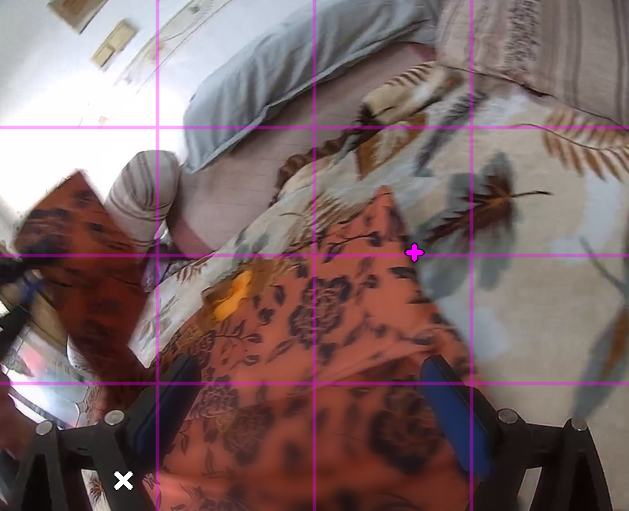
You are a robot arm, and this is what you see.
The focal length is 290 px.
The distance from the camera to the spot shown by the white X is 4 cm.
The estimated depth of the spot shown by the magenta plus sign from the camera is 25 cm.
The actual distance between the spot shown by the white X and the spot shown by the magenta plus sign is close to 26 cm.
